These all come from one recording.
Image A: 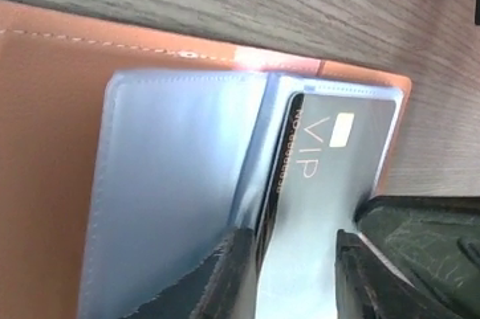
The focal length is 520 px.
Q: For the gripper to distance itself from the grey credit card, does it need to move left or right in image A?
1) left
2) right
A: 1
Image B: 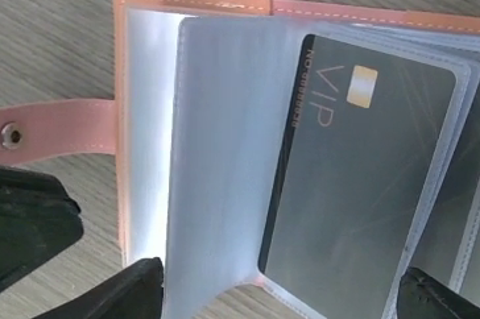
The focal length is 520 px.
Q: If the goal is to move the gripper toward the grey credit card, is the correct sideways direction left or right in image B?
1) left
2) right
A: 2
